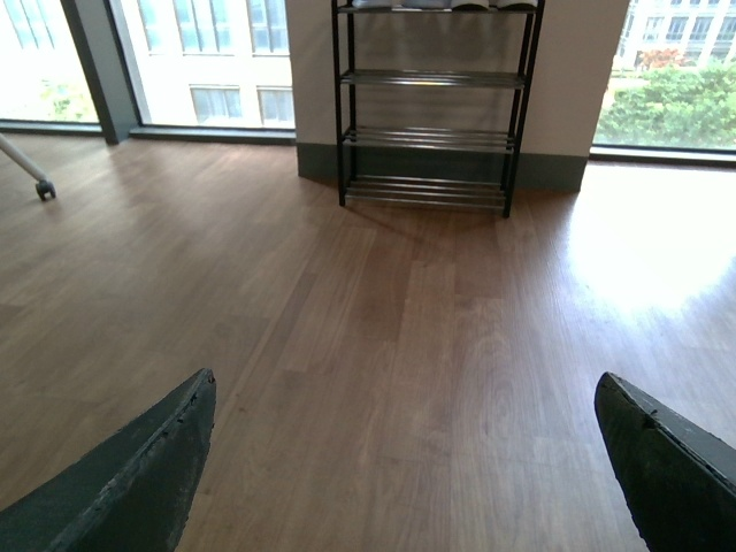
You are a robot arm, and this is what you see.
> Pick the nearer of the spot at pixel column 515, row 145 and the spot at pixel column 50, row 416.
the spot at pixel column 50, row 416
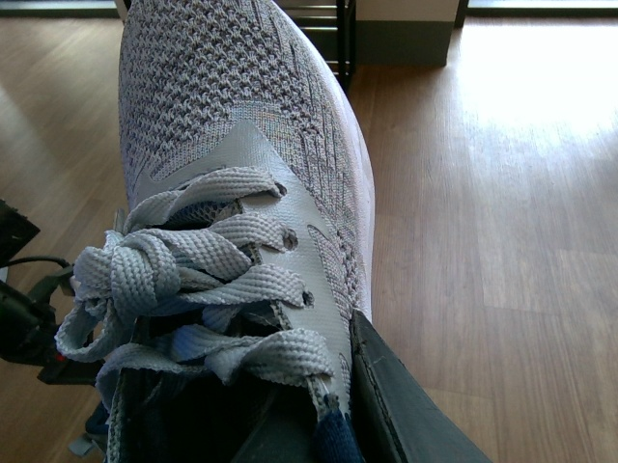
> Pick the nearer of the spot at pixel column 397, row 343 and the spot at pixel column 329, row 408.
the spot at pixel column 329, row 408
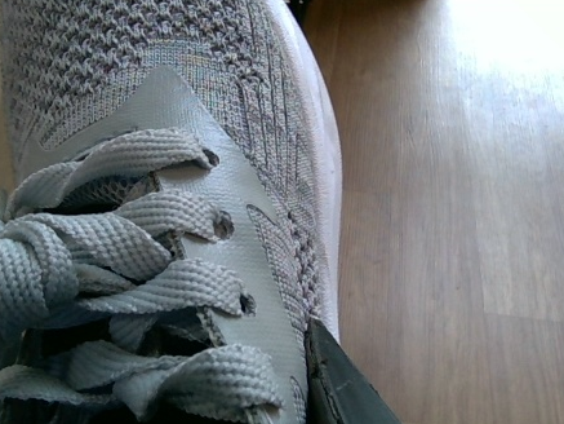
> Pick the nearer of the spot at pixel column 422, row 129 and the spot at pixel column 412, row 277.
the spot at pixel column 412, row 277
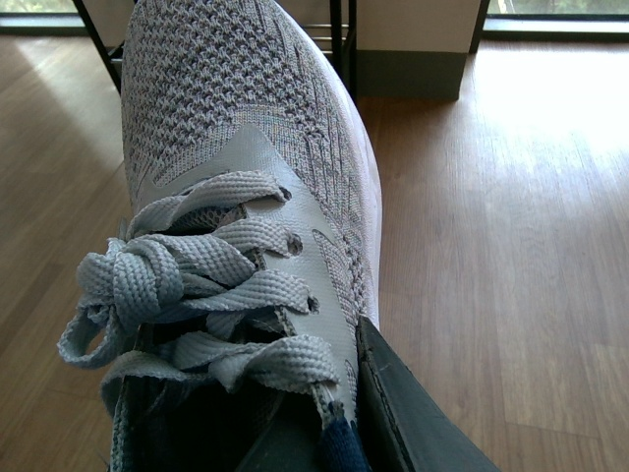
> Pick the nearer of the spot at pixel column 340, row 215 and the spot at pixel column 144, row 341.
the spot at pixel column 144, row 341
